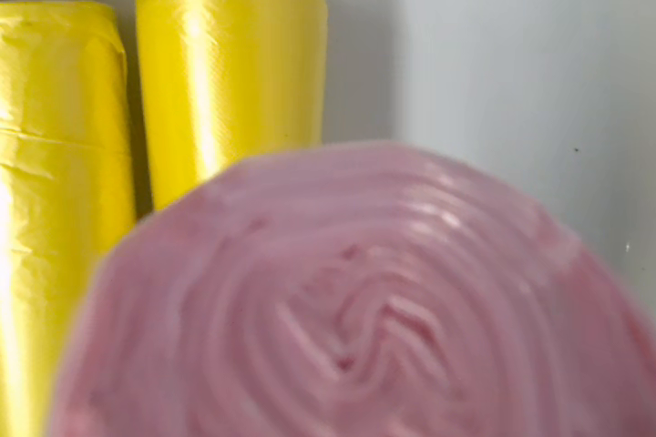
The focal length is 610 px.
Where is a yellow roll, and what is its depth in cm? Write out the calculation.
Position in the image: (230, 41)
Opposite edges: (143, 99), (323, 86)
Apparent size = √((323 − 143)² + (99 − 86)²) = 180 px
Real size ≈ 4.5 cm
Distance from the camera = focal length × real size ÷ apparent size = 610 × 4.5 ÷ 180 = 15.2 cm
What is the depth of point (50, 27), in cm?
13.8
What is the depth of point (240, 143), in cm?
14.8
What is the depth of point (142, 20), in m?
0.148
